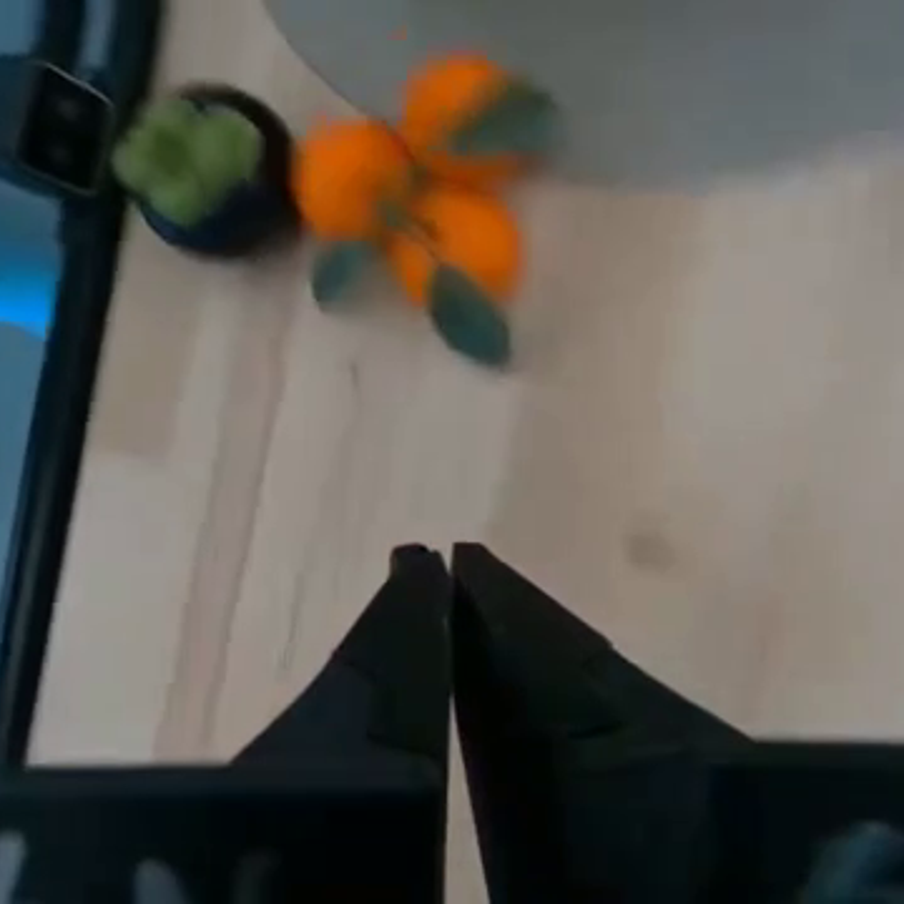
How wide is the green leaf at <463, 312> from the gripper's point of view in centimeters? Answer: 2.2 cm or so.
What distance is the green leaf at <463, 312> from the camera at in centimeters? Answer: 27.0 cm.
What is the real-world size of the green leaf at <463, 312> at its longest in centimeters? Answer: My estimate is 3.5 cm.
